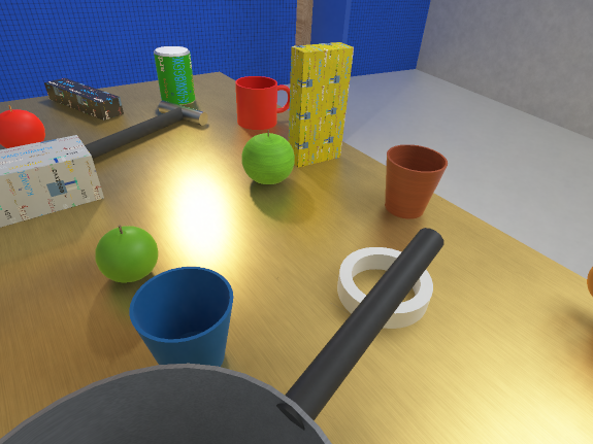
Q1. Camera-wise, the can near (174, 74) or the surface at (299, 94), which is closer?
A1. the surface at (299, 94)

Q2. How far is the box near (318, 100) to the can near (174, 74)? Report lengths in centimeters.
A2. about 37.8 centimetres

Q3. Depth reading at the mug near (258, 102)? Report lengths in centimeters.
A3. about 75.6 centimetres

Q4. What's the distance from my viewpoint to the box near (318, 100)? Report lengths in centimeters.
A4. about 61.6 centimetres

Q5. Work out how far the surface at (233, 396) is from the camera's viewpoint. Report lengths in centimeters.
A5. about 24.1 centimetres

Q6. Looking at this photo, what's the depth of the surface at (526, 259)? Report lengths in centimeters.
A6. about 50.2 centimetres

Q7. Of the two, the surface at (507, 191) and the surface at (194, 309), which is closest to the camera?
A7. the surface at (194, 309)

